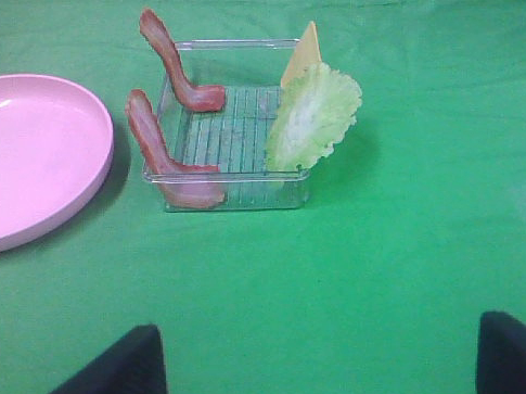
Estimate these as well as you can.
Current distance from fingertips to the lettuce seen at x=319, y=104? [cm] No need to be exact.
35
